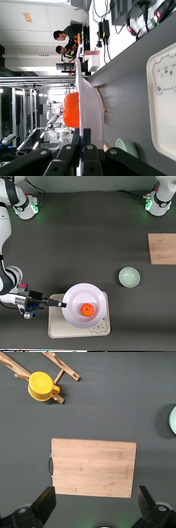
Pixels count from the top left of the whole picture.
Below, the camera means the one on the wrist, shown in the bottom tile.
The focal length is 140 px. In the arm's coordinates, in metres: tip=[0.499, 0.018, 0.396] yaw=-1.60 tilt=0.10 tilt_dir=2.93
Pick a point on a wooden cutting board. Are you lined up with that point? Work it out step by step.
Wooden cutting board: pixel (93, 466)
Where the gripper would land: (105, 438)
Offset right in the picture ≈ -0.050 m
Offset up in the picture ≈ -0.112 m
Picture right, in the arm's axes = (cos(yaw), sin(yaw)) = (cos(-1.60), sin(-1.60)) = (-0.029, -1.000)
Picture up, in the arm's axes = (-sin(yaw), cos(yaw)) = (1.000, -0.029)
Move = offset right × picture right + offset up × picture up = -0.050 × (-0.029, -1.000) + (-0.112) × (1.000, -0.029) = (-0.111, 0.053) m
Goal = tip + move = (0.499, 0.018) + (-0.111, 0.053) = (0.388, 0.071) m
Distance to move = √((-0.111)² + 0.053²) = 0.123 m
Lined up (within 0.02 m)? 0.123 ≥ 0.02, so no
